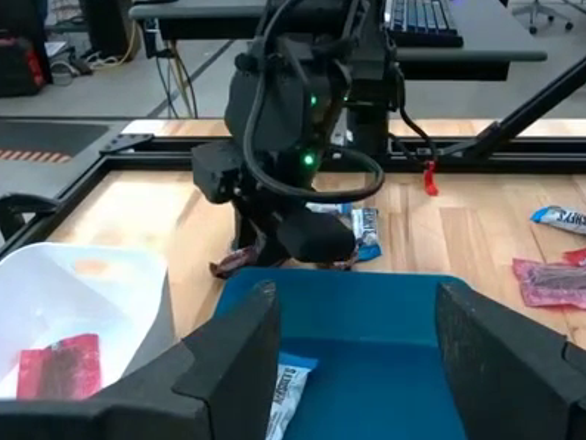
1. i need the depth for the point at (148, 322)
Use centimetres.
It's 35.2 centimetres away.
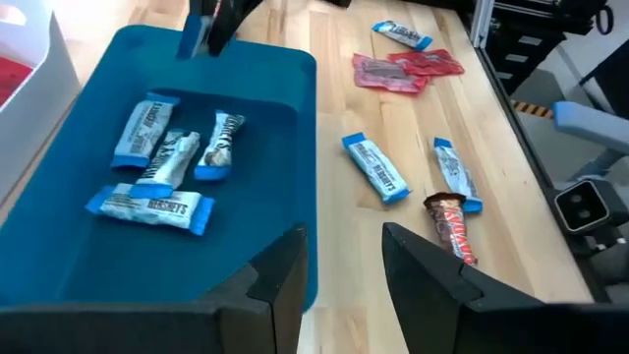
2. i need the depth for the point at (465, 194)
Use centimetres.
It's 32.7 centimetres away.
